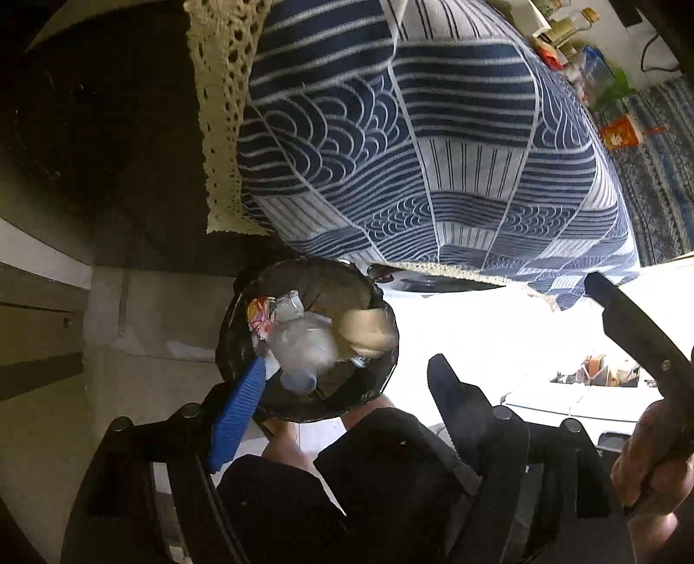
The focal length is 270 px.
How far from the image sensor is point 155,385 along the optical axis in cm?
64.3

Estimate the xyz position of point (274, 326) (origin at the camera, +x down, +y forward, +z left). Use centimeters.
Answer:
(5.7, 40.3, 11.4)

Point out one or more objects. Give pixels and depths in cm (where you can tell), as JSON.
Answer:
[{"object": "lace hem", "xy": [216, 129]}, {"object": "orange packet", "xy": [620, 132]}, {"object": "black round trash bin", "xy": [382, 372], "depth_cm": 39.6}]

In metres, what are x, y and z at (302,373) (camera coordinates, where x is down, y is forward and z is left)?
(0.131, 0.404, 0.073)

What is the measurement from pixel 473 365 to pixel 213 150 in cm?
134.8

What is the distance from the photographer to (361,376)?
1.337ft

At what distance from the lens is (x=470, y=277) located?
46.2 cm

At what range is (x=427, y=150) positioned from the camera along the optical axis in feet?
0.506

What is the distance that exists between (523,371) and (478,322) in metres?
0.618

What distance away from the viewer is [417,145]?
0.150 m

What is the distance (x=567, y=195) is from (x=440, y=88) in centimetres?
14.5

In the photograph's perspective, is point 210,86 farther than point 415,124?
No

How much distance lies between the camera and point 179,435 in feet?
0.202

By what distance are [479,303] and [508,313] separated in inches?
11.19

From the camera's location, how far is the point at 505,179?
159 millimetres

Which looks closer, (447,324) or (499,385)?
(447,324)

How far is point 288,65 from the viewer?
0.075 meters
